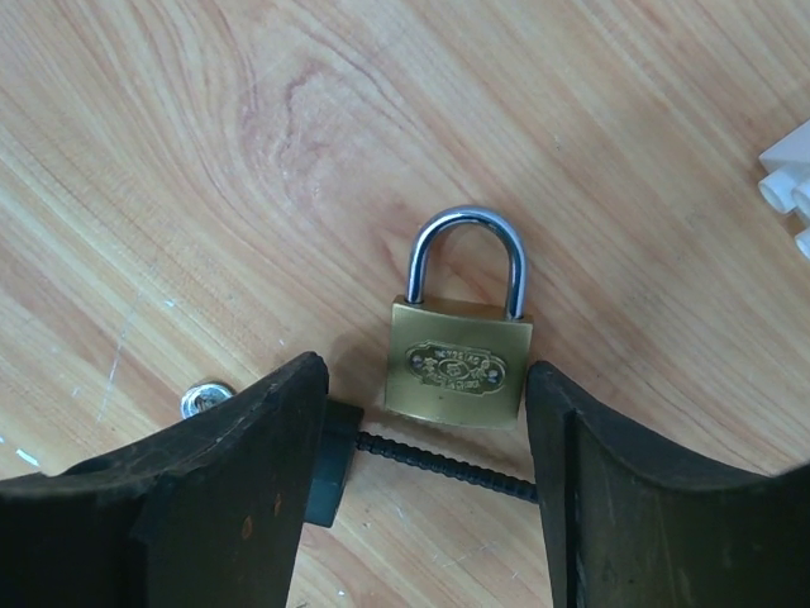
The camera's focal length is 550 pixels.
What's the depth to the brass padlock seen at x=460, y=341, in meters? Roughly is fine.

0.14 meters

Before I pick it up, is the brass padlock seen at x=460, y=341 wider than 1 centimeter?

yep

